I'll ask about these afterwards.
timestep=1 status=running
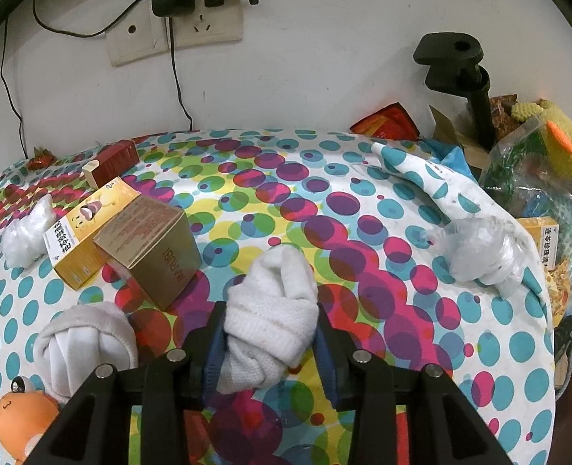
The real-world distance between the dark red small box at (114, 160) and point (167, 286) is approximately 180 millimeters.
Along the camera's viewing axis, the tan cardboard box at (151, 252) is 105 millimeters out.
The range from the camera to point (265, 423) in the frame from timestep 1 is 90 millimeters.
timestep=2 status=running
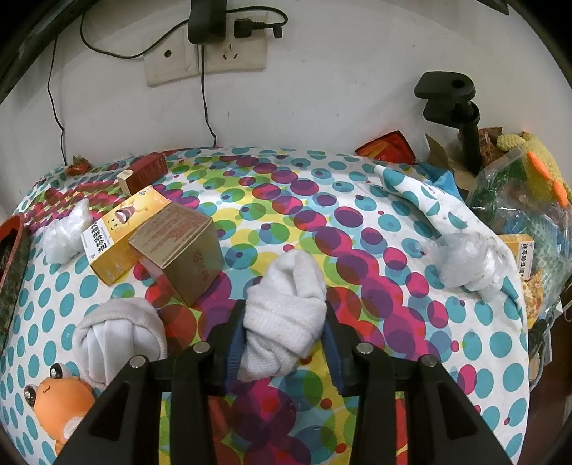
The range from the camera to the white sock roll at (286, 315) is 95 millimeters.
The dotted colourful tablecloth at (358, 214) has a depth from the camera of 198 millimeters.
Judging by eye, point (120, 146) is 276 millimeters from the camera.
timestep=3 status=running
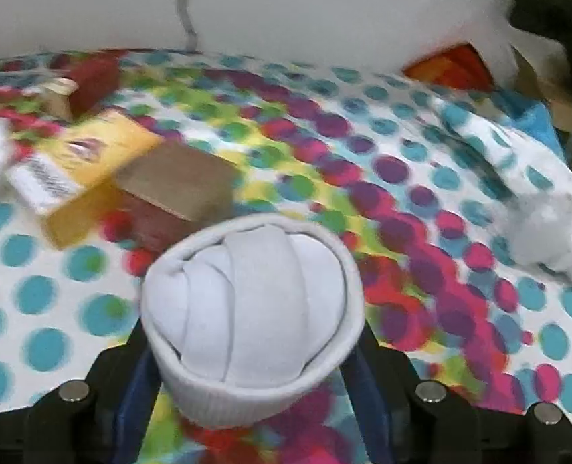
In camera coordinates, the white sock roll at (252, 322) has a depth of 90 millimeters.
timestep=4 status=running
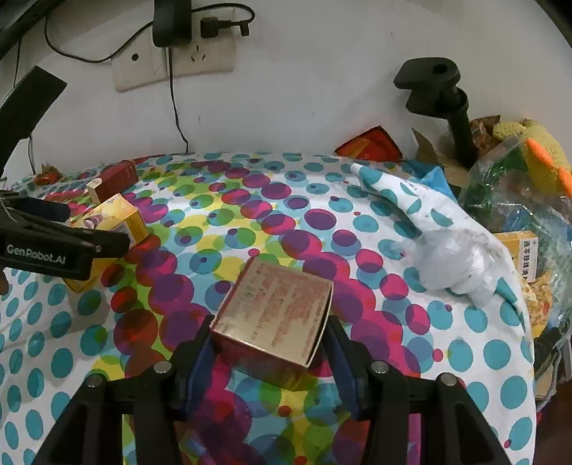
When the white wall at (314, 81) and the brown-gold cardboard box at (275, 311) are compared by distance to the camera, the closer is the brown-gold cardboard box.
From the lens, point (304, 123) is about 293 millimeters away.
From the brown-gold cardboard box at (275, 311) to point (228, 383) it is 56 millimeters.
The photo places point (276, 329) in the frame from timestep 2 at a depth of 92 millimeters.
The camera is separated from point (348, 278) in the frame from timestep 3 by 103 millimeters.
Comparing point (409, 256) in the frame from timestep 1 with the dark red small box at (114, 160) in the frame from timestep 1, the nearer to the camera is point (409, 256) in the frame from timestep 1.
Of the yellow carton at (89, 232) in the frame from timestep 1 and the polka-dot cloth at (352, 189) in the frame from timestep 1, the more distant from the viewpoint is the polka-dot cloth.
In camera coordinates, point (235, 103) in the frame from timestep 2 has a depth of 242 millimeters.
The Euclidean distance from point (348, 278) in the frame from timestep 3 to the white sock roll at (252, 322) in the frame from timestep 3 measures 28 millimeters.
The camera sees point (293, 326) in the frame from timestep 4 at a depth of 89 millimeters.
